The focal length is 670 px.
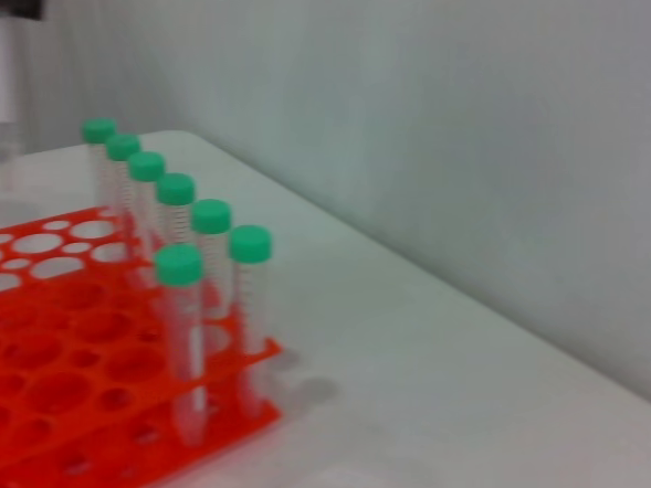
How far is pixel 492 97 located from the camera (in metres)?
0.45

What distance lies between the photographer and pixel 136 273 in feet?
1.35

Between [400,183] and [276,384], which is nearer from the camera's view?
[276,384]

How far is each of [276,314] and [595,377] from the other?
21.1 cm

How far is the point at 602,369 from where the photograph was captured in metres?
0.45

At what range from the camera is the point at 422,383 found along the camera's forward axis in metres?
0.41

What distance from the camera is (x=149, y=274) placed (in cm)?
41.0

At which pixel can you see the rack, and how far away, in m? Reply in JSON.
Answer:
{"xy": [72, 385], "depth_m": 0.328}

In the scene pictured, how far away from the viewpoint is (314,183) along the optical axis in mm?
636

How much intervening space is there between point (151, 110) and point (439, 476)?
0.63 metres

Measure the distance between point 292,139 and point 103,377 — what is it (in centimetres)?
36.6

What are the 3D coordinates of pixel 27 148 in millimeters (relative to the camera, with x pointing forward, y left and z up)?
(1215, 534, 171)

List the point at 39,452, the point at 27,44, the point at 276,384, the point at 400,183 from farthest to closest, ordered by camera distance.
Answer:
the point at 27,44
the point at 400,183
the point at 276,384
the point at 39,452

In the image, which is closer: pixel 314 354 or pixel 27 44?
pixel 314 354

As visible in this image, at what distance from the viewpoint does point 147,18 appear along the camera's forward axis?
2.561 ft

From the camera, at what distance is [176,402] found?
0.32m

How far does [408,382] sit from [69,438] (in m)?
0.20

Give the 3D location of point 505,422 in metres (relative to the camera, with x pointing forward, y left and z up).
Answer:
(0.384, -0.103, -0.102)
